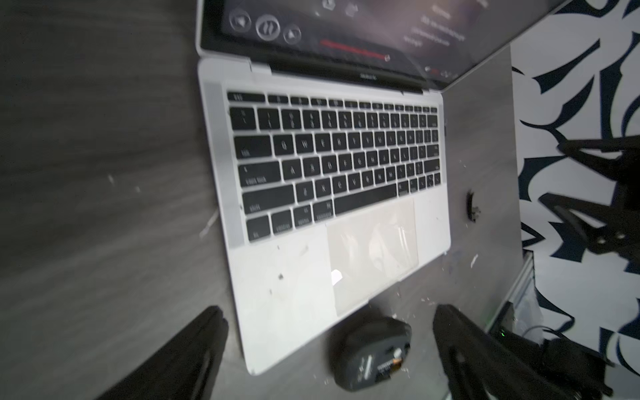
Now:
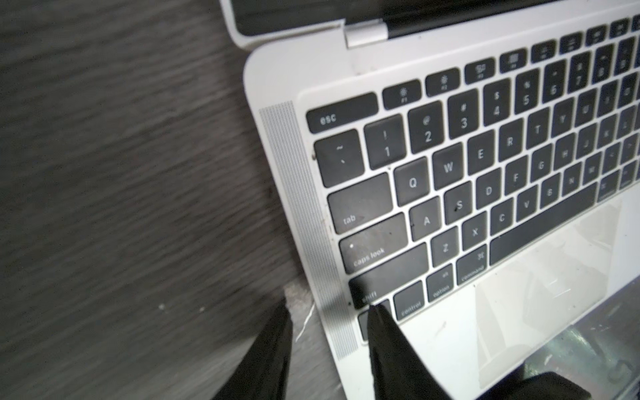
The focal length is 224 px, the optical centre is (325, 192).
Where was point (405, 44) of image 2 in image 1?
[279, 78]
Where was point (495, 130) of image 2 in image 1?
[330, 134]
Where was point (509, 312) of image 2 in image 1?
[352, 255]
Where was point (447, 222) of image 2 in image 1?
[305, 176]
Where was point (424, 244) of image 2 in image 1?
[291, 185]
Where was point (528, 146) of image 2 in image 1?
[350, 148]
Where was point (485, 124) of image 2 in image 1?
[324, 129]
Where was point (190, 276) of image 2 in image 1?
[139, 162]
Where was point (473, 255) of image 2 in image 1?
[324, 204]
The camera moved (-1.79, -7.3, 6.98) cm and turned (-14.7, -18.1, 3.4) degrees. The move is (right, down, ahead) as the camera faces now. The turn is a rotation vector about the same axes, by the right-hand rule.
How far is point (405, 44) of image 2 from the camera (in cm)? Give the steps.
Match in image 1: (279, 78)
Lens distortion: small, but non-square pixels can throw off triangulation
Depth by eye ≈ 7.7 cm
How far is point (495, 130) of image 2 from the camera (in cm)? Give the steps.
Match in image 1: (330, 134)
Lens distortion: small
Without the rotation = (330, 134) rotated by (14.7, 18.1, -3.4) degrees = (403, 58)
Disparity in x = 403 - 495 = -92 px
Pixels from centre = 403 - 325 = 78 px
Depth = (focal length * move right - pixels from centre * move ahead) / disparity = (224 * (-1.79) - 78 * 6.98) / (-92) = (-400.96 - 544.44) / (-92) = -945.4 / (-92) = 10.3 cm
